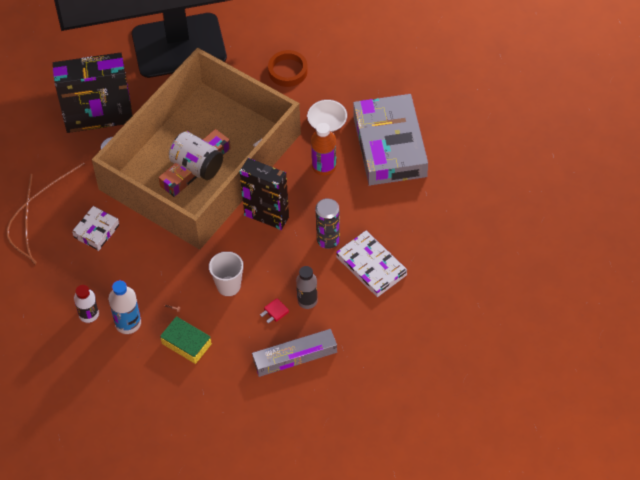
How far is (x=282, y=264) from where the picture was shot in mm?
3744

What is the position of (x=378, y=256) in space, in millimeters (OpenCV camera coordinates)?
(133, 37, 3723)

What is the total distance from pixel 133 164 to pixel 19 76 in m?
0.406

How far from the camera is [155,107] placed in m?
3.886

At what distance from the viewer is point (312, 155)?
3.840 meters

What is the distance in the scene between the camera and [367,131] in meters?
3.876

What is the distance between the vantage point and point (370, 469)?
346.1cm

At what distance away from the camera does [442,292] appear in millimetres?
3695

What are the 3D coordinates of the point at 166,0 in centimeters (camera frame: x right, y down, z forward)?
(-36.9, -57.5, 394.8)

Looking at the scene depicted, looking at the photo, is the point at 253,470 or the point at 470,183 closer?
the point at 253,470

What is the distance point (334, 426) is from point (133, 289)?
57.1 cm

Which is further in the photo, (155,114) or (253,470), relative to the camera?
(155,114)

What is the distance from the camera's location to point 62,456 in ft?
11.457

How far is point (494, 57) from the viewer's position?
406.2 centimetres

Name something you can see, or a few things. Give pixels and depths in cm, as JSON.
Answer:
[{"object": "box", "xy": [371, 263], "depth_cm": 371.3}, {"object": "cup", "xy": [227, 272], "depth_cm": 371.4}]

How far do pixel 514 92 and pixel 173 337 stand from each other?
1.057 meters

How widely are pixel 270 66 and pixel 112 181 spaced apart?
521 millimetres
